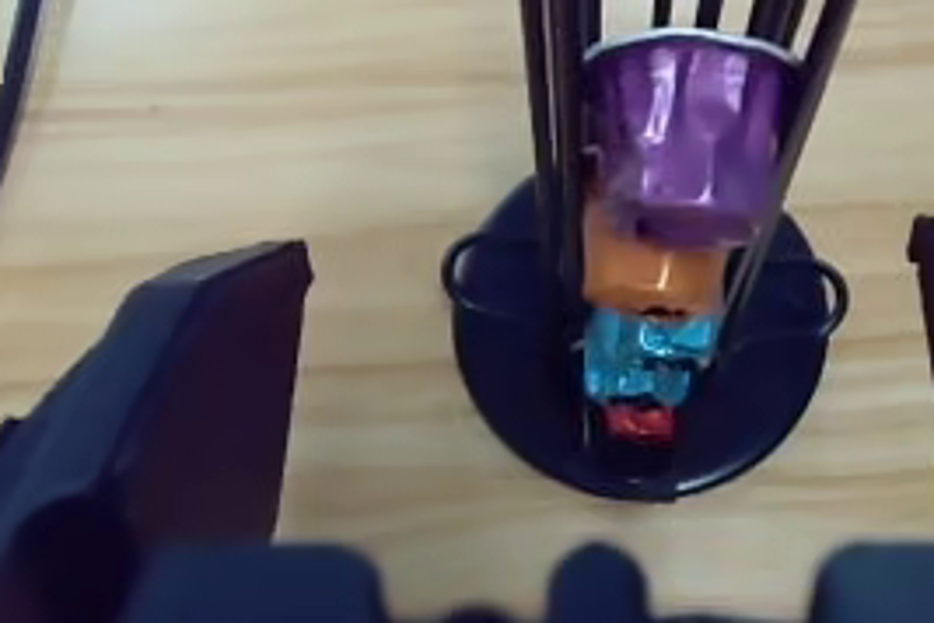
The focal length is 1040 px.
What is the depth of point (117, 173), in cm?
32.8
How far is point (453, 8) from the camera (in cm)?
35.1
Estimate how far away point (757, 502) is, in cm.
29.4
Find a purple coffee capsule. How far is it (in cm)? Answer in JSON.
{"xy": [683, 103], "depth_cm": 14.6}
